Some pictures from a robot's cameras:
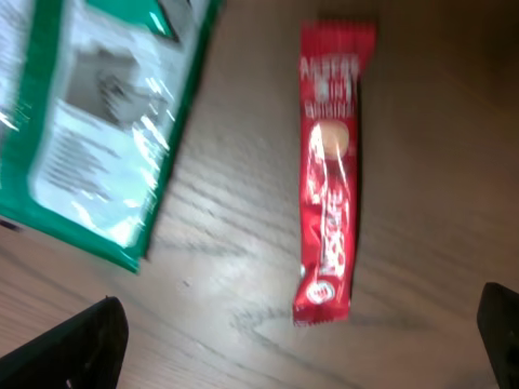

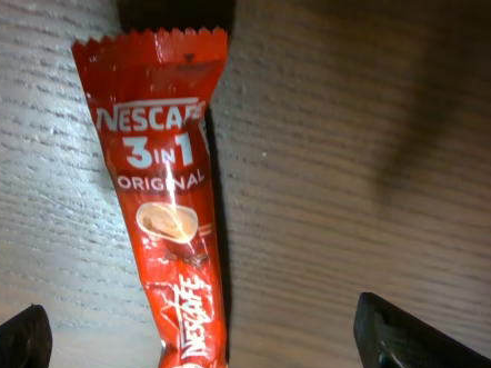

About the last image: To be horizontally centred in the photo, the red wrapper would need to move right.
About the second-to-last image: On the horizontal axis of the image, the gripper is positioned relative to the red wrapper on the left.
